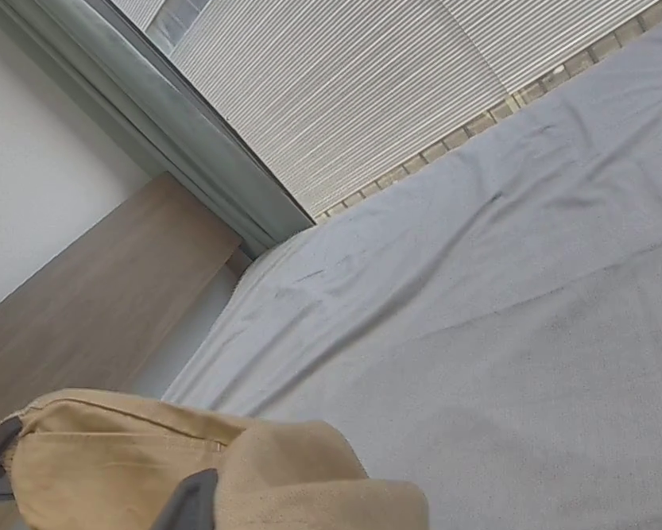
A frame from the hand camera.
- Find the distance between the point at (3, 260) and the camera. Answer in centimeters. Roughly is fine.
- 89 centimeters.
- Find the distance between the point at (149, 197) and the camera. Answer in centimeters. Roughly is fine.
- 128 centimeters.
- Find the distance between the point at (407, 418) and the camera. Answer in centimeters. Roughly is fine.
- 47 centimeters.
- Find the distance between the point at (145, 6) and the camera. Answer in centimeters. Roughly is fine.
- 118 centimeters.
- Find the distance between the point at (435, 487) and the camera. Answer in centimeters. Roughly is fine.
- 37 centimeters.
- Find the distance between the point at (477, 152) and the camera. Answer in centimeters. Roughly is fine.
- 93 centimeters.
